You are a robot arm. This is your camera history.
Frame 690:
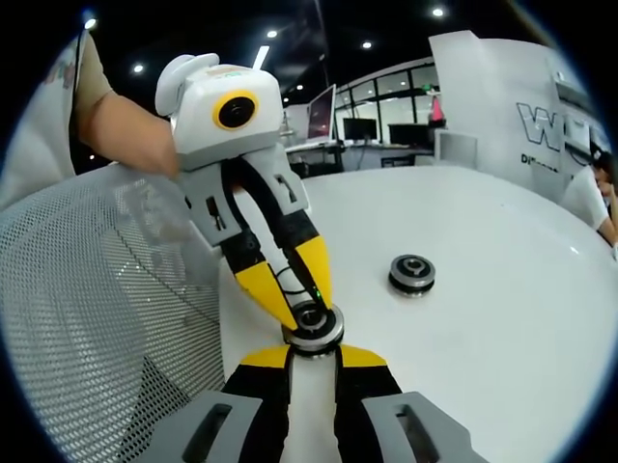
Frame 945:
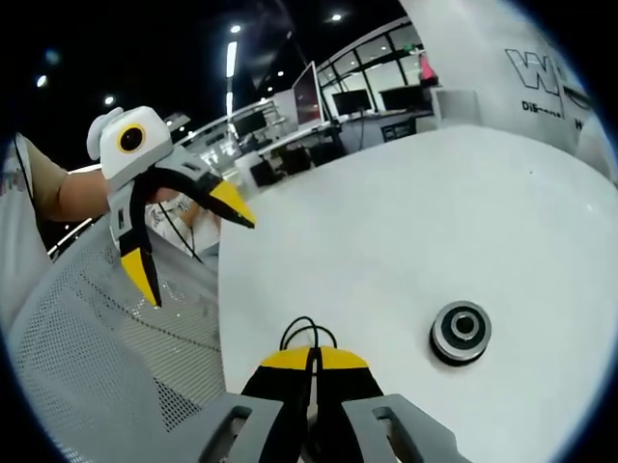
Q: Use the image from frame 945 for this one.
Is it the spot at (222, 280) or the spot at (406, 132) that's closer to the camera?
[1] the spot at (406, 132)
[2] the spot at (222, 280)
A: [2] the spot at (222, 280)
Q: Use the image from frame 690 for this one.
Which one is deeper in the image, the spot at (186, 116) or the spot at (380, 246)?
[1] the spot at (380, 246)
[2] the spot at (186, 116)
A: [1] the spot at (380, 246)
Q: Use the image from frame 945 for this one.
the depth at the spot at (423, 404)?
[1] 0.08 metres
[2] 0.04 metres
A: [1] 0.08 metres
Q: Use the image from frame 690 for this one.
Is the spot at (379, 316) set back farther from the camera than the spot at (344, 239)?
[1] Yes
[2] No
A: [2] No
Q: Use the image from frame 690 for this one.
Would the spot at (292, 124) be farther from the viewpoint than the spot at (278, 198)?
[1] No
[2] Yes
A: [2] Yes
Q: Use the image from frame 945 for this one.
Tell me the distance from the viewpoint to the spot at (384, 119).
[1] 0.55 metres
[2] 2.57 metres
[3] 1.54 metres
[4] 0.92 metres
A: [3] 1.54 metres
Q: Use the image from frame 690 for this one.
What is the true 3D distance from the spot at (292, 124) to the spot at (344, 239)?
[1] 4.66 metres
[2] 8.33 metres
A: [1] 4.66 metres
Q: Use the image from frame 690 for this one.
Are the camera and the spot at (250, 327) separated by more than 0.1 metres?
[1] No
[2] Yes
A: [2] Yes
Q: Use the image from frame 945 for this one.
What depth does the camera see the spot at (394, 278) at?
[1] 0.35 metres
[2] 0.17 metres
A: [2] 0.17 metres
